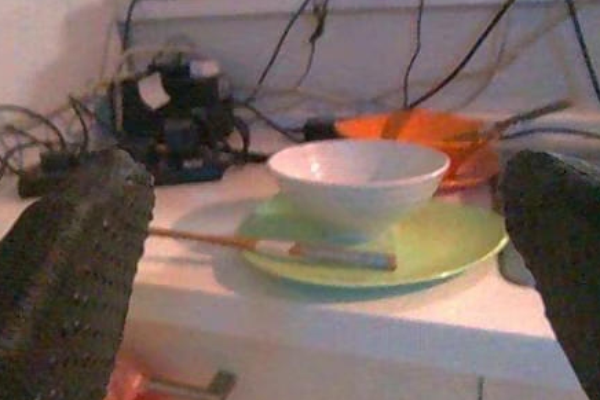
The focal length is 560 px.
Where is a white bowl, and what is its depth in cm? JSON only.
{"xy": [358, 186], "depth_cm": 42.9}
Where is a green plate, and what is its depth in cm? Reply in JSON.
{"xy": [447, 237], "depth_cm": 48.1}
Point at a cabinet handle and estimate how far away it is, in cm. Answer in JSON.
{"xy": [212, 395], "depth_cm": 44.0}
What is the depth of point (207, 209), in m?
0.616
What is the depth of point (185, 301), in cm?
43.1
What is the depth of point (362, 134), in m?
0.714
